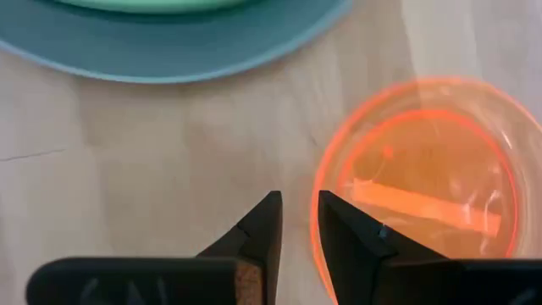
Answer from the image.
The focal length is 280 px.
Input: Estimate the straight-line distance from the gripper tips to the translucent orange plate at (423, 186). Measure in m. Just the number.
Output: 0.095
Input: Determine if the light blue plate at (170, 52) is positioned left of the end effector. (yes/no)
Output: yes
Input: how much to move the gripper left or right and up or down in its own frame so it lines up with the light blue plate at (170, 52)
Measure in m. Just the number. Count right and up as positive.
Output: -0.058, 0.055
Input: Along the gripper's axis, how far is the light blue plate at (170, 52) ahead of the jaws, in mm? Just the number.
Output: 41
